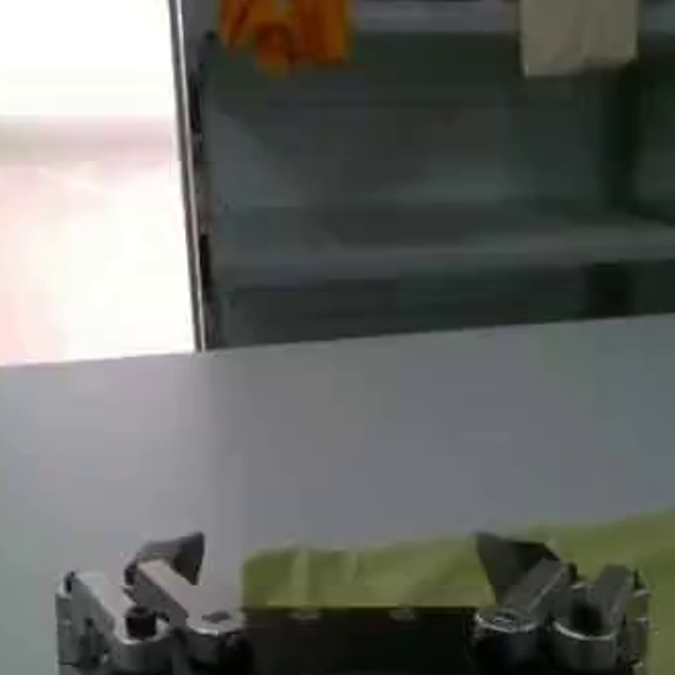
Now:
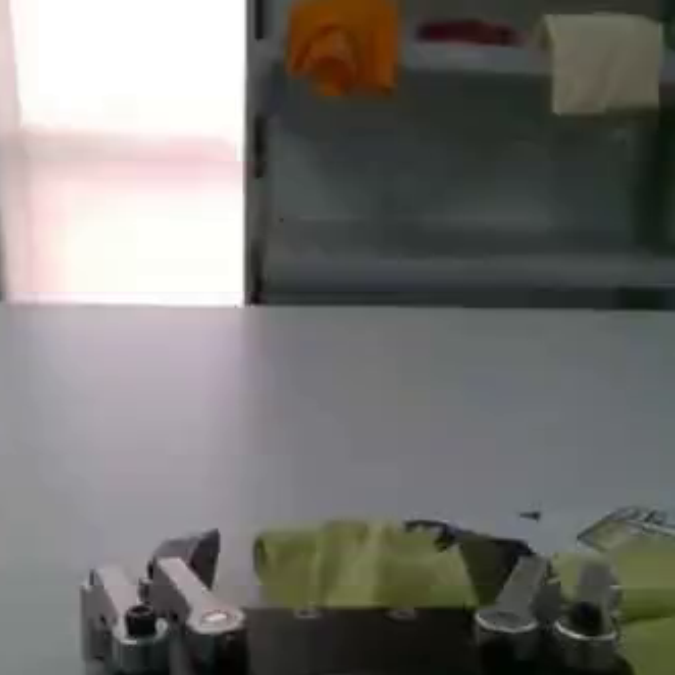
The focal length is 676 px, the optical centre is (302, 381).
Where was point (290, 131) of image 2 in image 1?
[228, 108]
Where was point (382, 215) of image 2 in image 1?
[336, 195]
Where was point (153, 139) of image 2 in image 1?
[74, 125]
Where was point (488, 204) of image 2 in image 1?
[449, 177]
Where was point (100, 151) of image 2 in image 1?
[14, 142]
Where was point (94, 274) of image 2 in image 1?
[21, 280]
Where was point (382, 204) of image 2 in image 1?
[335, 184]
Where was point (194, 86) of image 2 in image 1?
[115, 62]
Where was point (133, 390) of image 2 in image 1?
[65, 525]
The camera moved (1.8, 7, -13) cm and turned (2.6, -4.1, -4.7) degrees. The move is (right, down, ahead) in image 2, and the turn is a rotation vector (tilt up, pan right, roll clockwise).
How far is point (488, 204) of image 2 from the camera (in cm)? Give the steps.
Same point in image 1: (449, 177)
Lens distortion: small
With the camera's turn undone = (449, 177) rotated by (-2.6, 4.1, 4.7) degrees = (514, 221)
Disparity in x = 514 - 488 = 26 px
Pixels from centre = 514 - 302 = 212 px
Depth = (focal length * move right - pixels from centre * move ahead) / disparity = (676 * 1.8 - 212 * (-13)) / 26 = (1216.8 - (-2756)) / 26 = 3972.8 / 26 = 152.8 cm
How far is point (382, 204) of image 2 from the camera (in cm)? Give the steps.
Same point in image 1: (335, 184)
Lens distortion: small
With the camera's turn undone = (335, 184) rotated by (-2.6, 4.1, 4.7) degrees = (398, 221)
Disparity in y = 221 - 204 = 17 px
Pixels from centre = 221 - 381 = -160 px
Depth = (focal length * move down - pixels from centre * move ahead) / disparity = (676 * 7 - (-160) * (-13)) / 17 = (4732 - 2080) / 17 = 2652 / 17 = 156.0 cm
